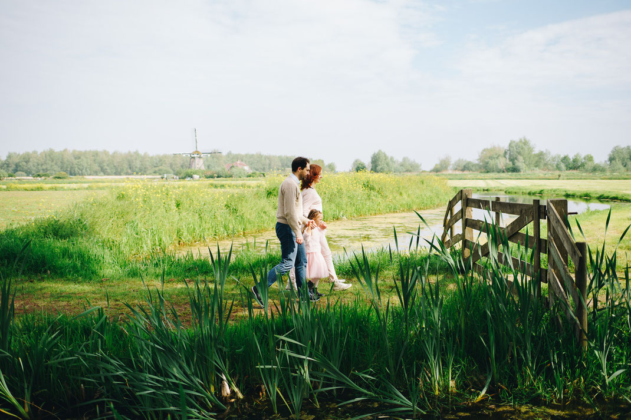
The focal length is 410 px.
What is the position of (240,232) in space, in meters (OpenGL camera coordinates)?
(-2.39, -0.72, -13.10)

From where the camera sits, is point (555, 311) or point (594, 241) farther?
point (594, 241)

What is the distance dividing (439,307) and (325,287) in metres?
3.62

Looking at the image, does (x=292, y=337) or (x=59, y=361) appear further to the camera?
(x=292, y=337)

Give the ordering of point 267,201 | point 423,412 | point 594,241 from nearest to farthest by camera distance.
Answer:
point 423,412 → point 594,241 → point 267,201

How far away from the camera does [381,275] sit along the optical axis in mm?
6676

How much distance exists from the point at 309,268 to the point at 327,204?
1187cm

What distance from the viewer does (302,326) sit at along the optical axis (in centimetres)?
260

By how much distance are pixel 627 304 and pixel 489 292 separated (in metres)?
0.82

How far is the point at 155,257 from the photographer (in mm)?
8312

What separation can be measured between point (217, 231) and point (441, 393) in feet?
34.0

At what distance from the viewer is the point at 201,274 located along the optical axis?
6.81 m

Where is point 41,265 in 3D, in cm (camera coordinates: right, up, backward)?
(-467, -95, -698)

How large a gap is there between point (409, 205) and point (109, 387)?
1937cm

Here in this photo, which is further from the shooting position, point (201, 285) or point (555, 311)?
point (201, 285)

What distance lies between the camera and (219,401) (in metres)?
2.59

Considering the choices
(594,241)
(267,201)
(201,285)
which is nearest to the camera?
(201,285)

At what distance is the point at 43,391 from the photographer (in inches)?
106

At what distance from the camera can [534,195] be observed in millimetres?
32469

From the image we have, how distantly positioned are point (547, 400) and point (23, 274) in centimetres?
755

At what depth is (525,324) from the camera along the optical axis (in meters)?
2.55

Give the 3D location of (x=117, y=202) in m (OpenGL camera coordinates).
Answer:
(-5.33, 0.19, -10.99)

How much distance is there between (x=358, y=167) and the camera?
30.0m
